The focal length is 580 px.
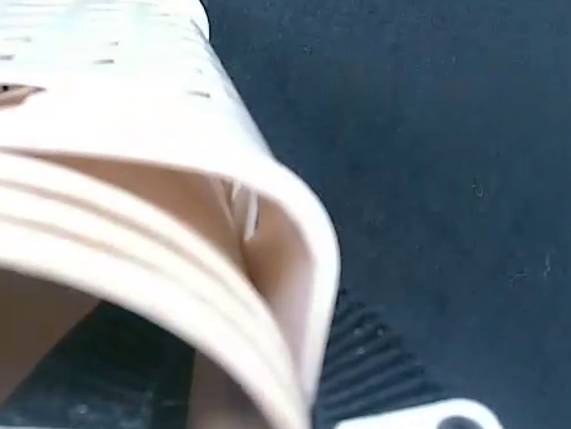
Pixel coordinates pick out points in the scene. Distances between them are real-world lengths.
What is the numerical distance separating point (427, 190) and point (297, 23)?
8.8cm

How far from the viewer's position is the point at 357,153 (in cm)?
23.7

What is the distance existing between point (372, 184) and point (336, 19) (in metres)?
0.07

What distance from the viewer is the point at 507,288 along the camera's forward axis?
10.02 inches

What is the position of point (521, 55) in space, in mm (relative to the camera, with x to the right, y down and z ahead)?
(104, -70, 254)

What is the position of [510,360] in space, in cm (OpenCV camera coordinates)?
(9.5, 6.1, 25.6)

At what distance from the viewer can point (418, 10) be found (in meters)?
0.24

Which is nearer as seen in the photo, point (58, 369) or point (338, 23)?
point (58, 369)

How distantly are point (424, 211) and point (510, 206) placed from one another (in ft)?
0.13

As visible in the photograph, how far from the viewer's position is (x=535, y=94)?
256 millimetres

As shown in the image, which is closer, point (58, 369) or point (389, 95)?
point (58, 369)

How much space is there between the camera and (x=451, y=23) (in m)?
0.25

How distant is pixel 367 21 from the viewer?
0.24 metres

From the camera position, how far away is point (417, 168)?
0.24m

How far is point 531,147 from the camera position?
257 mm

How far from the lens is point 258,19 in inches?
8.92

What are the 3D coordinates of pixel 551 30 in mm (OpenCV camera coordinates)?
(118, -82, 257)

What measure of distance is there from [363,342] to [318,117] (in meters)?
0.15

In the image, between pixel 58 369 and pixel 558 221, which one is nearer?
pixel 58 369

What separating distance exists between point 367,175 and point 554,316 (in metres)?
0.10

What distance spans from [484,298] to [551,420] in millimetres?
62
